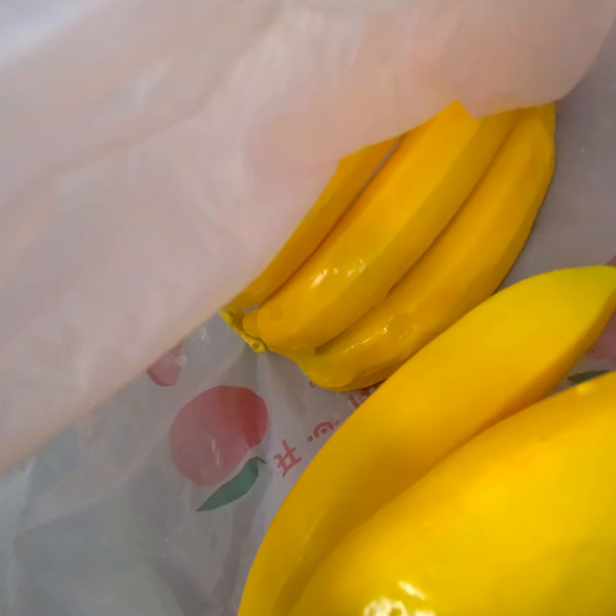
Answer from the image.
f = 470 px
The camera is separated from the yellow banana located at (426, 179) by 15.9 centimeters.
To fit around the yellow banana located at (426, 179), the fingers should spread 3.0 centimeters.
